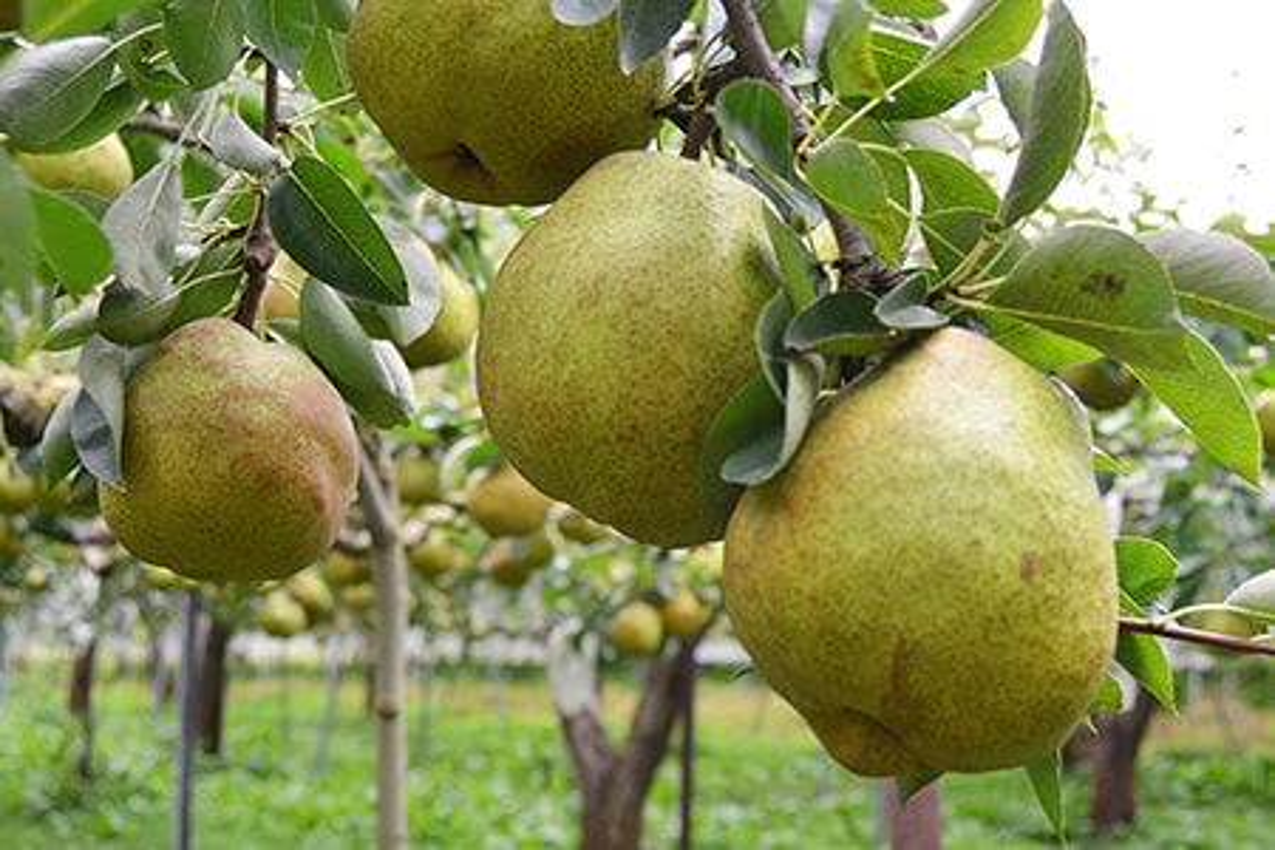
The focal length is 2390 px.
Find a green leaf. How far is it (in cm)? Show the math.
Location: (1100, 296)
Edge pixels: (1018, 262), (1185, 335)
Span in pixels = √((1185 − 1018)² + (335 − 262)²) = 182 px
Real span ≈ 4.7 cm
Distance from the camera = focal length × real span / span in pixels = 2390 × 4.7 / 182 = 61.7 cm
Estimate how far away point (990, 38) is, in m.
0.636
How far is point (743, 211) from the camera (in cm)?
65.8
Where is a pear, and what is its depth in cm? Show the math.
Location: (933, 568)
Edge pixels: (899, 772), (961, 330)
Span in pixels = √((961 − 899)² + (772 − 330)²) = 446 px
Real span ≈ 11.1 cm
Distance from the camera = focal length × real span / span in pixels = 2390 × 11.1 / 446 = 59.5 cm
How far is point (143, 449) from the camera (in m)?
0.752
